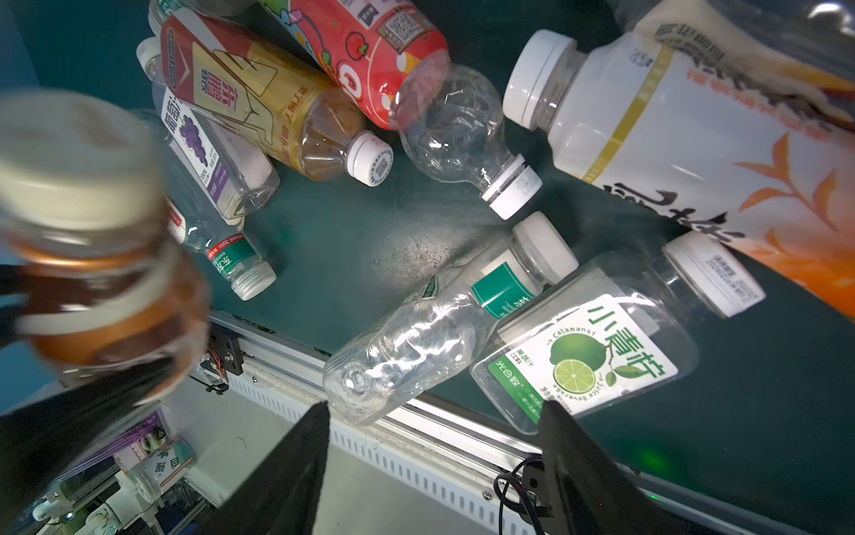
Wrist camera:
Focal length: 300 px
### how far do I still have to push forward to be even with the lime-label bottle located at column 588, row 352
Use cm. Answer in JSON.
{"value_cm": 7.3}

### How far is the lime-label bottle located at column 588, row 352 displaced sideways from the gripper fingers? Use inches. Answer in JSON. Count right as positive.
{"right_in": 3.7}

